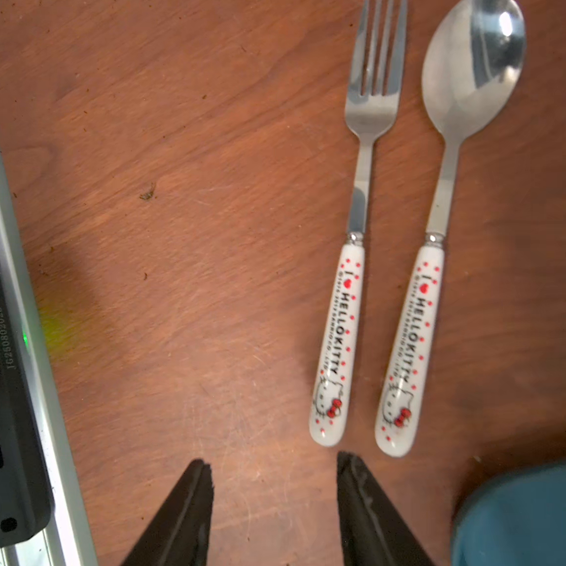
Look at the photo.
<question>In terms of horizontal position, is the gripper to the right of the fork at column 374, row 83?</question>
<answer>no</answer>
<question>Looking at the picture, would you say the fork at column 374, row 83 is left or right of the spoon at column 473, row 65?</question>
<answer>left</answer>
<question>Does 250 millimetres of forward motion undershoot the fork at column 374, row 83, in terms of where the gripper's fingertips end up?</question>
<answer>no</answer>
